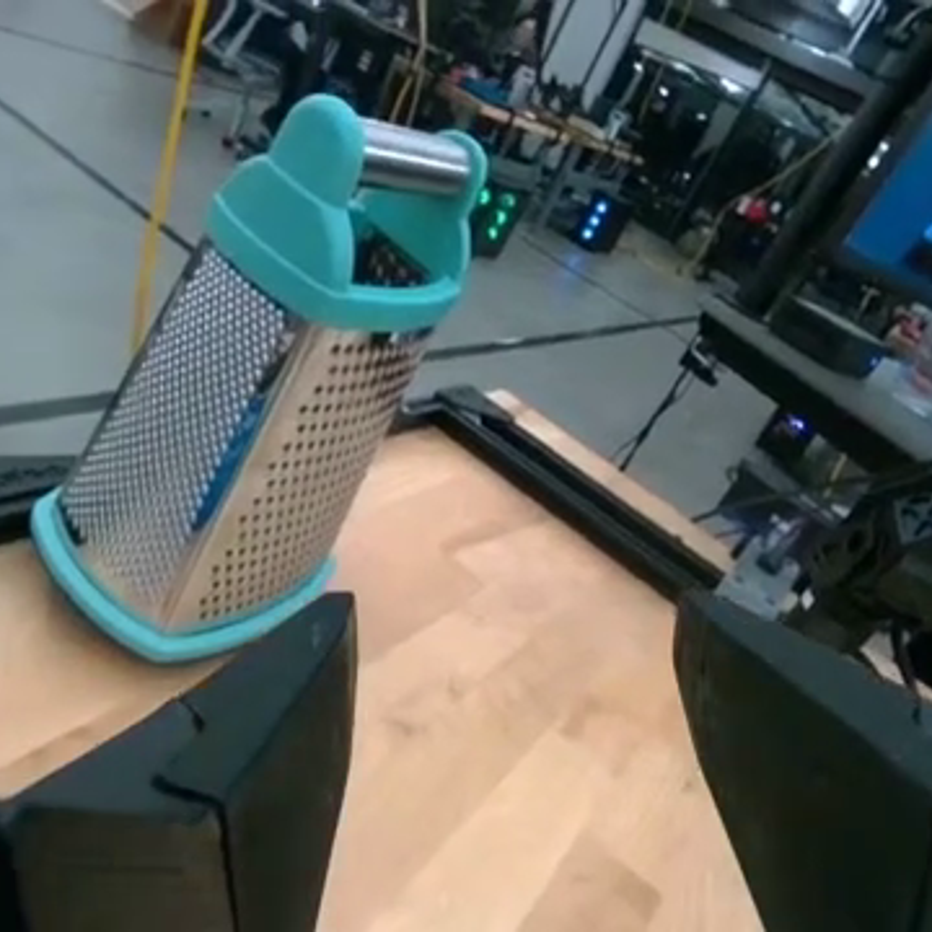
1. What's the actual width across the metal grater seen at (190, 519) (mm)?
114 mm
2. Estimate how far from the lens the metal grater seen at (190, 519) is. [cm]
35.7 cm
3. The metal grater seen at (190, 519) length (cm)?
25.1 cm
